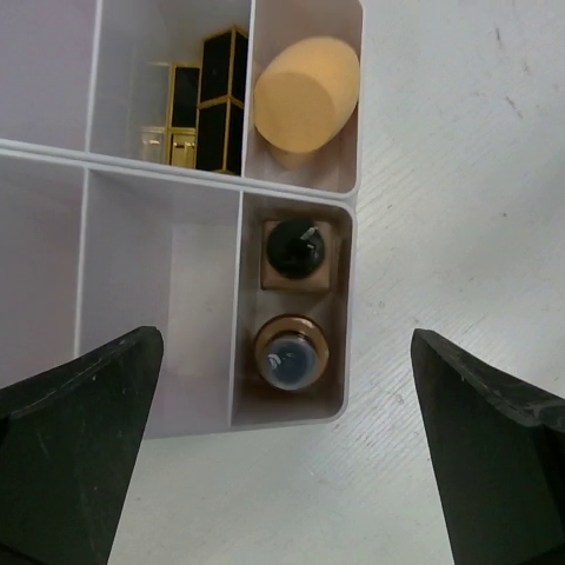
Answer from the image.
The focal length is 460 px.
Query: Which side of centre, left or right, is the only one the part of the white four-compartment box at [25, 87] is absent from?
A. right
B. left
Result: A
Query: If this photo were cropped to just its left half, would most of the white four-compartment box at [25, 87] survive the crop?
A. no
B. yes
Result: B
